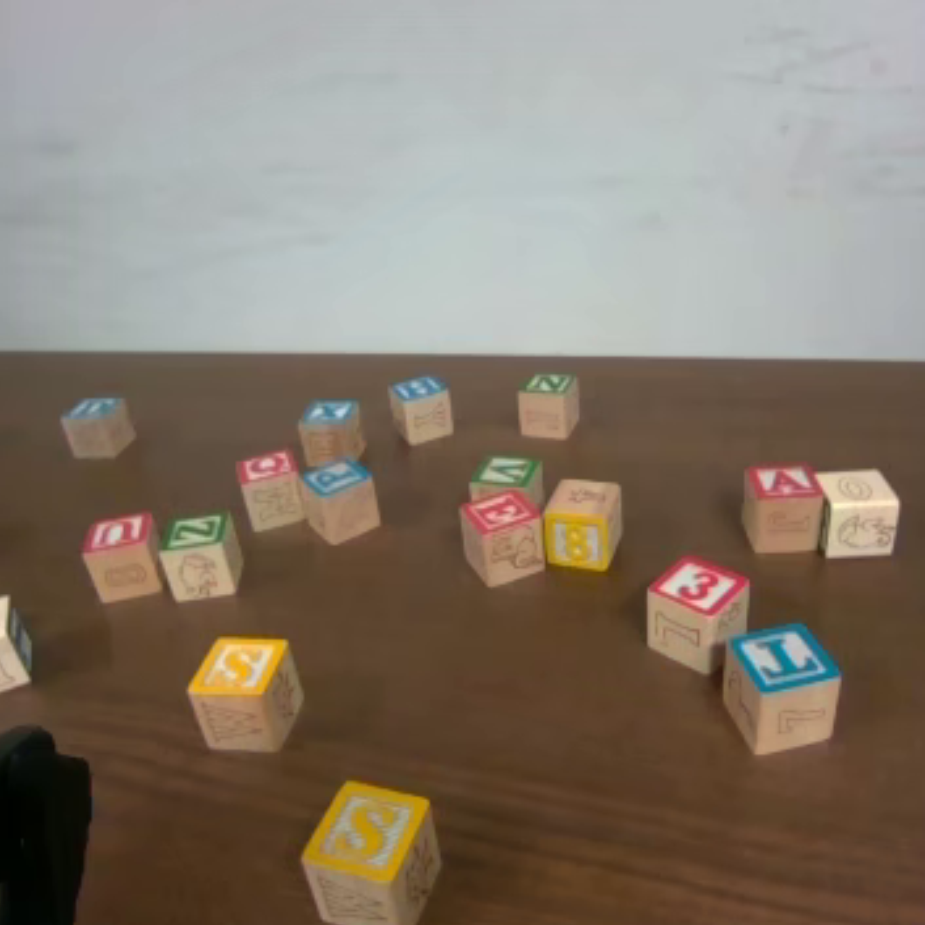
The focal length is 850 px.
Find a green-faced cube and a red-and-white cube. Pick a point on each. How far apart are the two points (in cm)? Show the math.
Green-faced cube: at (197, 546), depth ≈ 40.6 cm
Red-and-white cube: at (698, 593), depth ≈ 33.8 cm
Offset across the image ≈ 22.2 cm
Depth offset = 40.6 - 33.8 = 6.8 cm
Total distance = √(offset across the image² + depth offset²) = √(22.2² + 6.8²) = 23.2 cm
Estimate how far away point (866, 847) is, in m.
0.268
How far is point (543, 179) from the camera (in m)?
0.580
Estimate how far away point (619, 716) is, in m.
0.326
